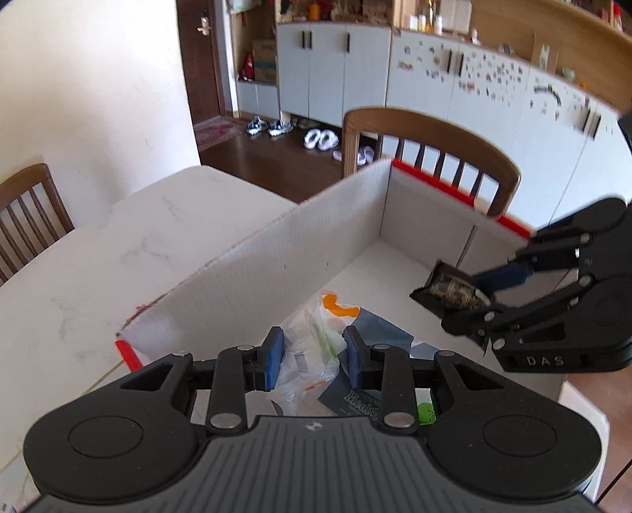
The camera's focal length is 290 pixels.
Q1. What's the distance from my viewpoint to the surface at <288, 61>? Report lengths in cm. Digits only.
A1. 190.9

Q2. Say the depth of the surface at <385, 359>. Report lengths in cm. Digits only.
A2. 9.5

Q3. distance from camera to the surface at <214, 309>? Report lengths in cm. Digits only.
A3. 19.0

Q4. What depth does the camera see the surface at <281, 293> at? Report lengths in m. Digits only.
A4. 0.246

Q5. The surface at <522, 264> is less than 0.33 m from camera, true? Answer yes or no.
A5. yes

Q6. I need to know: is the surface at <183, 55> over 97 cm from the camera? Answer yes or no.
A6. yes

